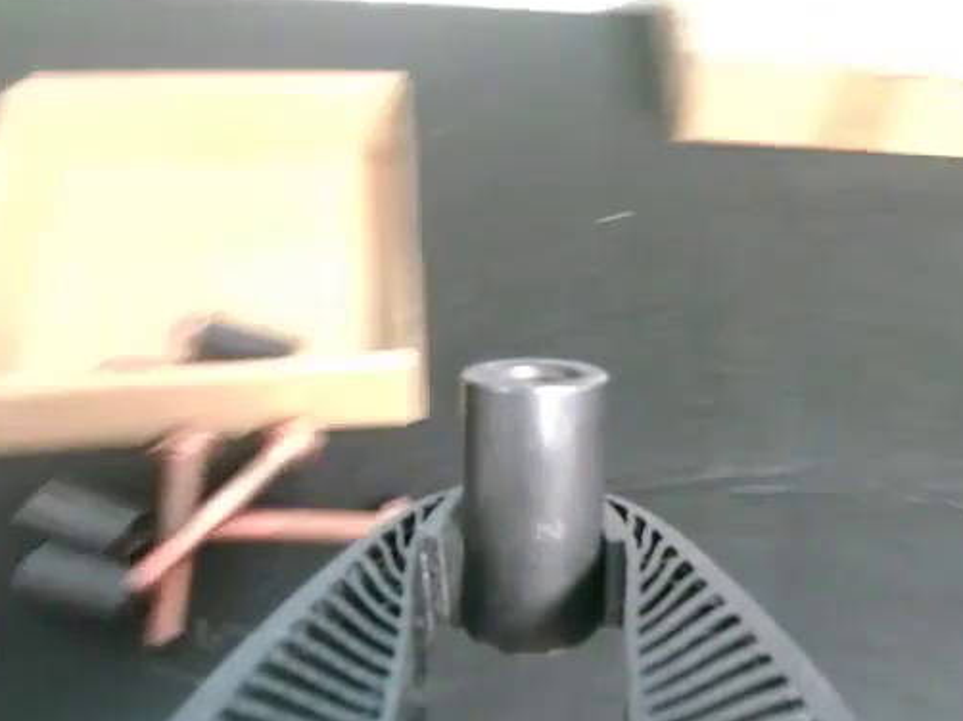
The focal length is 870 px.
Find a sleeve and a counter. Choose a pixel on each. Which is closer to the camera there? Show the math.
Sleeve: at (536, 432), depth ≈ 11.6 cm
Counter: at (906, 349), depth ≈ 37.8 cm
Depths: 11.6 < 37.8
Closer to the camera: sleeve
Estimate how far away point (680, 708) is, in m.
0.09
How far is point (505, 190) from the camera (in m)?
0.41
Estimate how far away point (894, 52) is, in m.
0.43
